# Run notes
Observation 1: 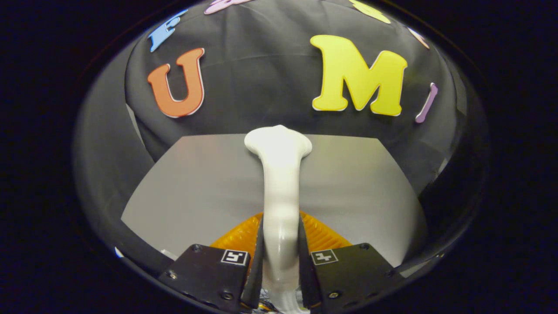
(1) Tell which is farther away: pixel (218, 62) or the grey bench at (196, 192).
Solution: pixel (218, 62)
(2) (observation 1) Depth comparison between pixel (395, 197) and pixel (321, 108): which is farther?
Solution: pixel (321, 108)
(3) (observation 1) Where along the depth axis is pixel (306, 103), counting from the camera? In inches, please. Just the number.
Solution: 16.2
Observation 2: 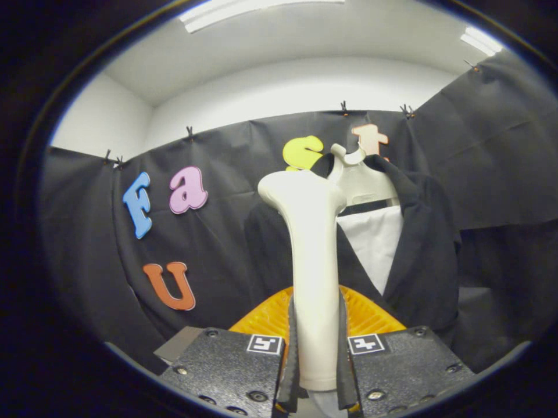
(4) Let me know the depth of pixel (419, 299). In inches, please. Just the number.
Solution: 8.3
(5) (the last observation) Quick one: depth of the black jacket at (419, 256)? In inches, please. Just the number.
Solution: 8.8
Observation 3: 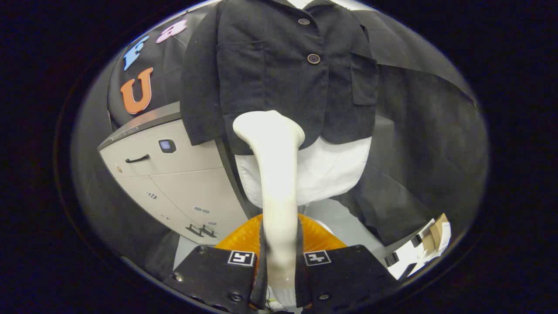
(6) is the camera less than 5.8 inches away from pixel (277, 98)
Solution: no
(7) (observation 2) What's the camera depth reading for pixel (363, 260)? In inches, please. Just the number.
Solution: 10.0
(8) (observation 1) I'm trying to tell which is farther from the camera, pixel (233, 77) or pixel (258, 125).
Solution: pixel (258, 125)
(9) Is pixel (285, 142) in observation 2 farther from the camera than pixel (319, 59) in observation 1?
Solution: yes
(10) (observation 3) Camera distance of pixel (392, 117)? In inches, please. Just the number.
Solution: 22.7
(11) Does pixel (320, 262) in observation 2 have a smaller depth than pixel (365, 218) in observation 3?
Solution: yes
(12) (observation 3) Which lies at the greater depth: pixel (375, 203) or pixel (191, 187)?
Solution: pixel (375, 203)
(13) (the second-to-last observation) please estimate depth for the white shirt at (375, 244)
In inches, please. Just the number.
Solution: 10.2
